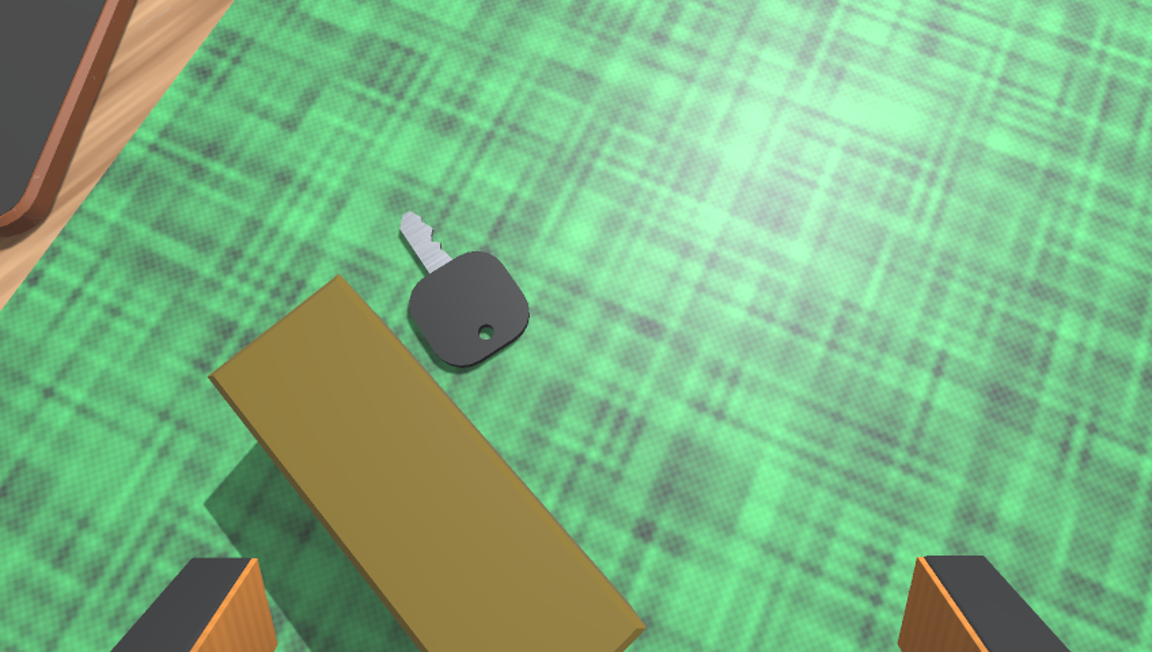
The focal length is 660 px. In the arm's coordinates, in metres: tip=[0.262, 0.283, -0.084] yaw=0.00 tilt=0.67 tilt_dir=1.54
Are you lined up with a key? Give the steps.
Key: pixel (462, 299)
Going straight down, the gripper lands at: (584, 596)
Offset right in the picture ≈ -0.030 m
Offset up in the picture ≈ 0.066 m
Picture right, in the arm's axes = (cos(yaw), sin(yaw)) = (cos(0.00), sin(0.00)) = (1.000, 0.000)
Picture up, in the arm's axes = (-sin(yaw), cos(yaw)) = (0.000, 1.000)
Move = offset right · picture right + offset up · picture up = -0.030 · (1.000, 0.000) + 0.066 · (0.000, 1.000) = (-0.030, 0.066) m
Goal = tip + move = (0.262, 0.283) + (-0.030, 0.066) = (0.232, 0.349) m
Length of the move = √((-0.030)² + 0.066²) = 0.072 m
Lined up (within 0.02 m)? 0.072 ≥ 0.02, so no
